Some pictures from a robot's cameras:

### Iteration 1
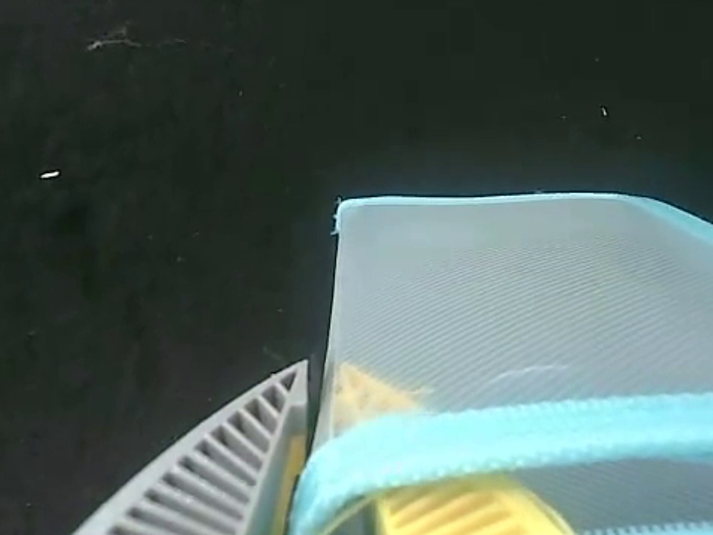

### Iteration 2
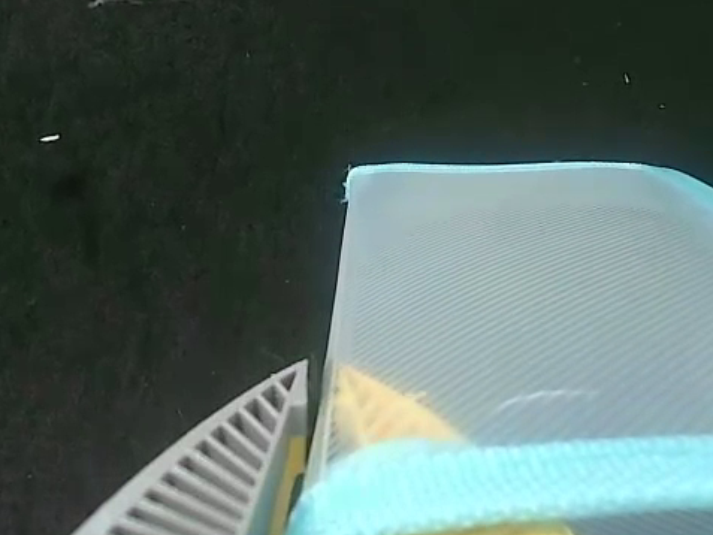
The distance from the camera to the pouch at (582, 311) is 9 in.
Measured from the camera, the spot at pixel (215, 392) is 10 in away.
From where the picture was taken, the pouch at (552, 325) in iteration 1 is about 8 in away.
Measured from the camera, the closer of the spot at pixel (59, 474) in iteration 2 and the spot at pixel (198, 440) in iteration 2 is the spot at pixel (198, 440) in iteration 2.
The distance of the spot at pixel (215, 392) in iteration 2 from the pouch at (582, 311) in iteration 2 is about 5 in.
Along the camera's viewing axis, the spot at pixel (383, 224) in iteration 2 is 10 in out.
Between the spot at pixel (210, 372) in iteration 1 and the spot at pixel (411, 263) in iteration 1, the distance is 4 in.
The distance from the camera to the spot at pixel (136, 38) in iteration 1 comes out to 12 in.
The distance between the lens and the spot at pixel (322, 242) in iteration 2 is 11 in.
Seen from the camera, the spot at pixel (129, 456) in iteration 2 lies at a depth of 10 in.
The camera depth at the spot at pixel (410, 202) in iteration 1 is 11 in.
